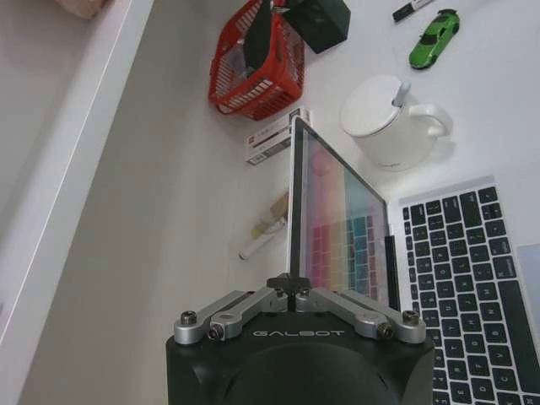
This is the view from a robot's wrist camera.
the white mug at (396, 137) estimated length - 11.9 cm
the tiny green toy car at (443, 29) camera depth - 44.9 cm
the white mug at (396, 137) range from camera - 38.1 cm
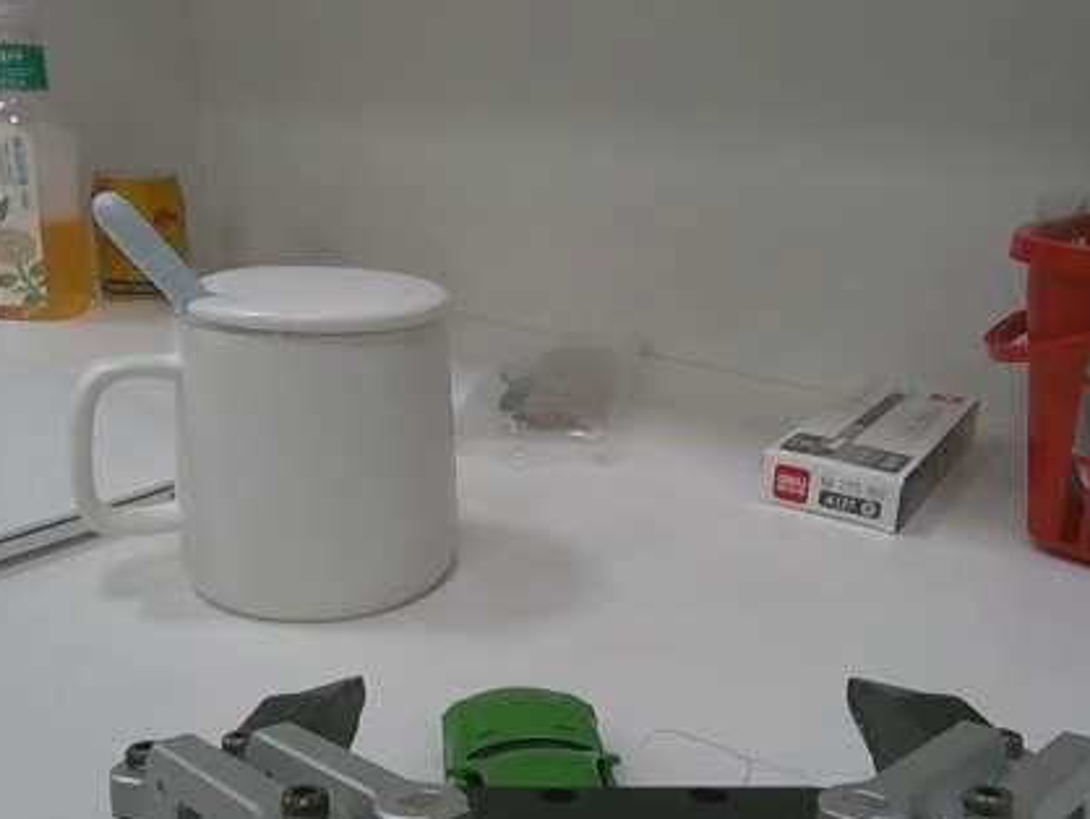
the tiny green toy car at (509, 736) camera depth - 22.1 cm
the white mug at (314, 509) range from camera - 30.4 cm
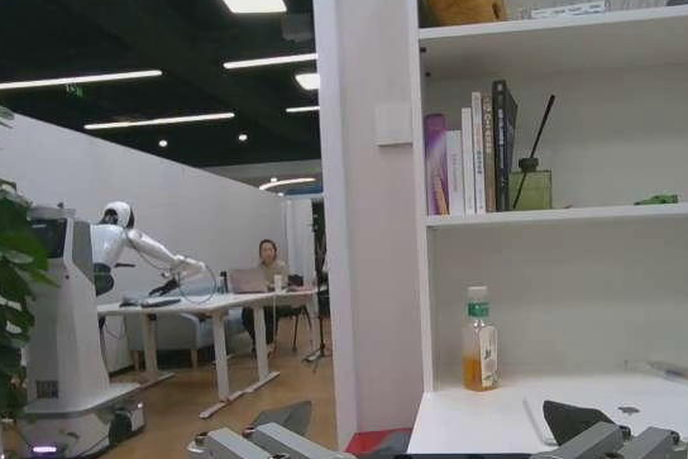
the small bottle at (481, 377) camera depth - 97.0 cm
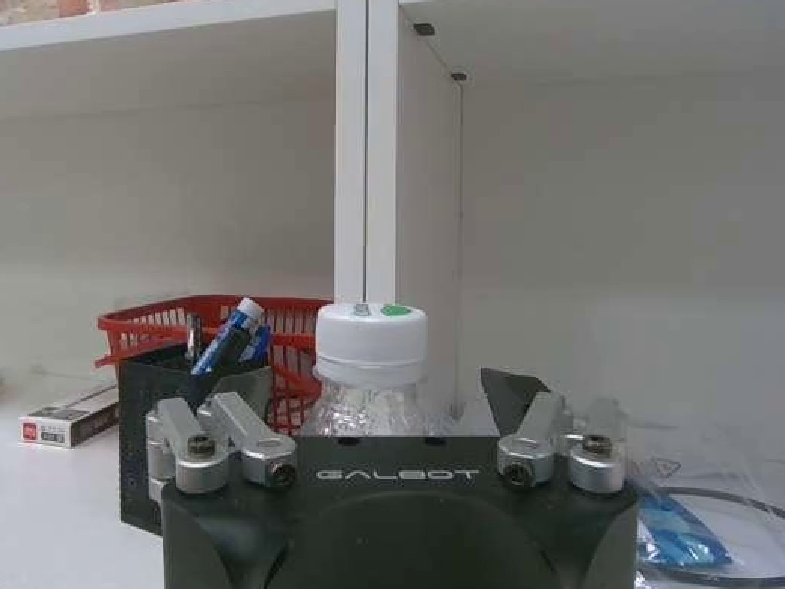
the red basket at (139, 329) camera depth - 47.4 cm
